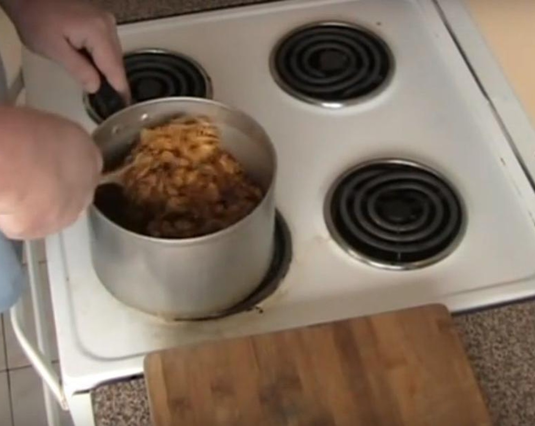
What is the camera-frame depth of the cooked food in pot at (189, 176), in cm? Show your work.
Edges: (103, 214), (217, 127)
Real size parallel to the image plane ≈ 18.6 cm
Apparent size = √((217 - 103)² + (214 - 127)²) = 143 px
Focal length ≈ 1460 px
Depth = focal length · real size / apparent size = 1460 · 18.6 / 143 = 189.9 cm
